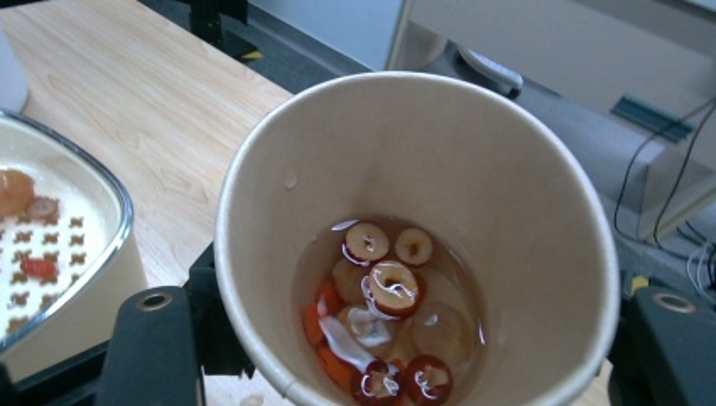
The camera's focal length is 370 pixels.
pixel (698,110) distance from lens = 40 inches.
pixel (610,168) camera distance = 62 inches.
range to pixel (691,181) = 47 inches.
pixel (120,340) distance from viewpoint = 2 inches.
